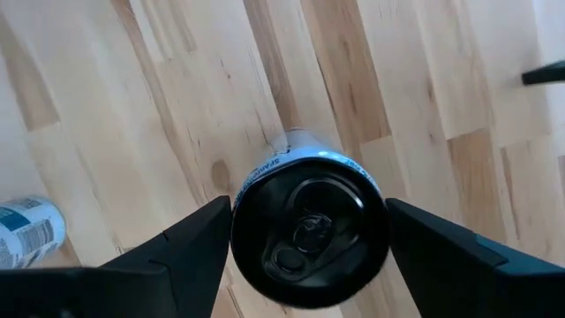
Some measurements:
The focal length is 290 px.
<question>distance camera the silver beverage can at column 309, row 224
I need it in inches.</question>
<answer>3.7 in</answer>
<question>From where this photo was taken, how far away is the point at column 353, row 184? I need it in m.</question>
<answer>0.092 m</answer>
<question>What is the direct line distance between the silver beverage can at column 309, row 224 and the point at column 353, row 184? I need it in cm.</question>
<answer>1.9 cm</answer>
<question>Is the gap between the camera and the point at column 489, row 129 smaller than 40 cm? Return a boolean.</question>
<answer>true</answer>
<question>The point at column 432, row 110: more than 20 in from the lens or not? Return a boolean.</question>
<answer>false</answer>
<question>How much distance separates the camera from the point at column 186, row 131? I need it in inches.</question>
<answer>9.9 in</answer>
